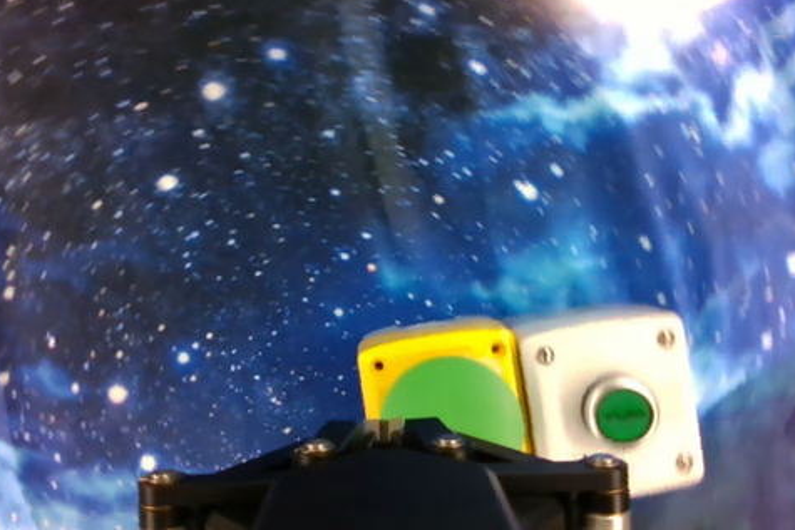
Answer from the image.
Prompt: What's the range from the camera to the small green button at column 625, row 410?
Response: 31.1 centimeters.

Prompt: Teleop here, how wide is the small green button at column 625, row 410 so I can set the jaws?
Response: 2.4 centimeters.

